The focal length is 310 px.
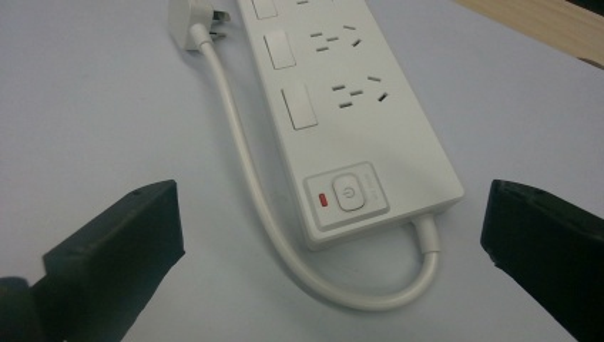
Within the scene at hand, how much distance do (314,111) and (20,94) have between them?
0.199 metres

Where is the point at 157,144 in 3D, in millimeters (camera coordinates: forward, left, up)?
(194, 90, 16)

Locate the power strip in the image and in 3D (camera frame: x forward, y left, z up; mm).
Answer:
(342,107), at (179, -24, 36)

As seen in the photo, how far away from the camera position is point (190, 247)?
0.169 metres

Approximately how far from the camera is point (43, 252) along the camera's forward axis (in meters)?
0.165

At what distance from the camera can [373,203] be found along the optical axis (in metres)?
0.154

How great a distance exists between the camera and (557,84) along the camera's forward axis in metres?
0.221

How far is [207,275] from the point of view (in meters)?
0.163

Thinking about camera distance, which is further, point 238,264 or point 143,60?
point 143,60

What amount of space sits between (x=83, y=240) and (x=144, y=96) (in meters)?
0.172

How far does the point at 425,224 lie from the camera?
0.164 meters

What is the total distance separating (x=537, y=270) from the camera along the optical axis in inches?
2.90

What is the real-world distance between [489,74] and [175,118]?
0.729 feet

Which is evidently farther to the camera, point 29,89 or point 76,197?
point 29,89

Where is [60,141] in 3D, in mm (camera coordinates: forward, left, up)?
(193, 151, 18)

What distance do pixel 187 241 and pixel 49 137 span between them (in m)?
0.116

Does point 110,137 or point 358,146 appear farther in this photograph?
point 110,137

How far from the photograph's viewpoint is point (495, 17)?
0.876ft
